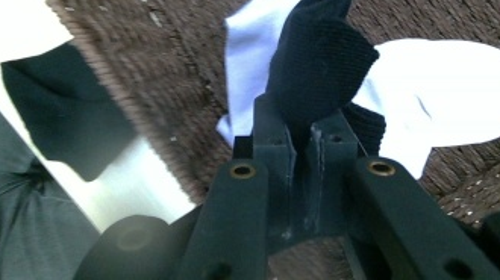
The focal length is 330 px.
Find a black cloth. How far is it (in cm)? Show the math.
Location: (78, 124)
Opposite edges: (28, 58), (106, 166)
Apparent size = √((106 − 28)² + (166 − 58)²) = 133 px
Real size ≈ 11.9 cm
Distance = focal length × real size / apparent size = 330 × 11.9 / 133 = 29.5 cm
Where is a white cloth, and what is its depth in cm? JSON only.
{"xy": [446, 88], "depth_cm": 23.8}
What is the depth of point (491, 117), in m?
0.235
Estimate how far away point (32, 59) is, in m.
0.292
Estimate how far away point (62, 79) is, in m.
0.284
